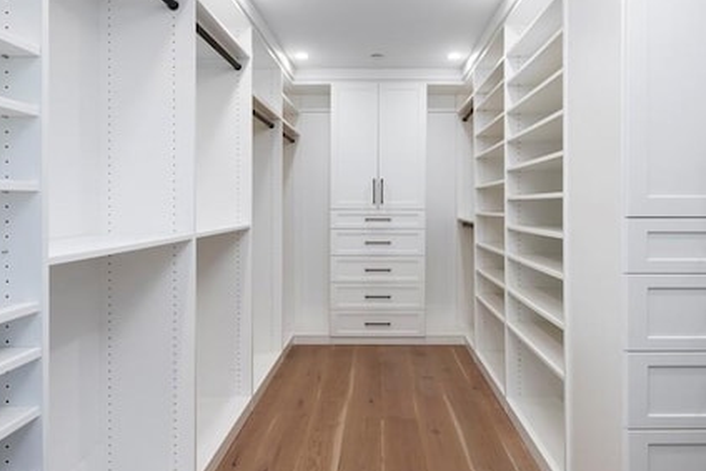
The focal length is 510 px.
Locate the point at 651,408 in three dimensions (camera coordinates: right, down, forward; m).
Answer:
(0.87, 0.50, 1.43)

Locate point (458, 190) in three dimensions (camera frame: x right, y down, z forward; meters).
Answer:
(1.00, -0.42, 4.70)

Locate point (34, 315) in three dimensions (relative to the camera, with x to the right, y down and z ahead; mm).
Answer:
(-681, 169, 1188)

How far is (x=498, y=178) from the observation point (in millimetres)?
3746

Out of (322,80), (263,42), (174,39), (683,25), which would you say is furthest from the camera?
(322,80)

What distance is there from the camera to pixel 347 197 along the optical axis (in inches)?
173

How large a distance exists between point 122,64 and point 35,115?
1.07 meters

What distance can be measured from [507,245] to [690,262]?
5.05 ft

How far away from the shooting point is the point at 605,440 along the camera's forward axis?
1589 millimetres

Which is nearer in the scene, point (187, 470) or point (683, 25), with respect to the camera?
point (683, 25)

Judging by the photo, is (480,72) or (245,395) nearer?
(245,395)

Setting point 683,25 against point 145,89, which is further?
point 145,89

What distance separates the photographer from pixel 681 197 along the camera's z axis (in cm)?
140

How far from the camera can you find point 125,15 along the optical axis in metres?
2.08

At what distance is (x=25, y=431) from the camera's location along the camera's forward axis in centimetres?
120

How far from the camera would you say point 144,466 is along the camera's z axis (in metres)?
2.14

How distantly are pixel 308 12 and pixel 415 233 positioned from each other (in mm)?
2008

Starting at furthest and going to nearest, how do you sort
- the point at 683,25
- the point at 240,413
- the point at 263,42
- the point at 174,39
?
1. the point at 263,42
2. the point at 240,413
3. the point at 174,39
4. the point at 683,25

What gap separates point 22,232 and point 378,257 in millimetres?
3350

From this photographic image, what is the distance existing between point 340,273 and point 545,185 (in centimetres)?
200

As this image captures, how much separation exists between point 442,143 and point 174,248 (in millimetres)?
3186

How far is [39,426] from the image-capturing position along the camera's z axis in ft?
3.95

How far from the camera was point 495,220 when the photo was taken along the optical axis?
12.4 ft
